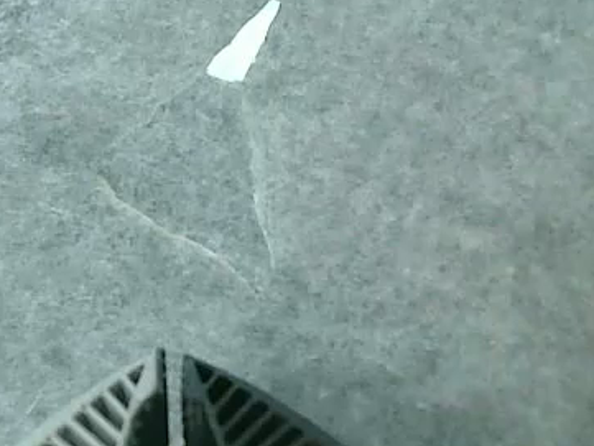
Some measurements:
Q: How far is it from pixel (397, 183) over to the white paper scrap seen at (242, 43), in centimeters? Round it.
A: 5 centimeters
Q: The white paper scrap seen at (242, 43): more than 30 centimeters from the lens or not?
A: no
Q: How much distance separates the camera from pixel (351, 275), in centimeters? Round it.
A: 16 centimeters
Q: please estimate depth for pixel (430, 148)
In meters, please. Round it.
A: 0.17 meters
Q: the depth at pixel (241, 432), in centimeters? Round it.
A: 11 centimeters
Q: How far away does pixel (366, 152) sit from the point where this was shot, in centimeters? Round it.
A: 17 centimeters
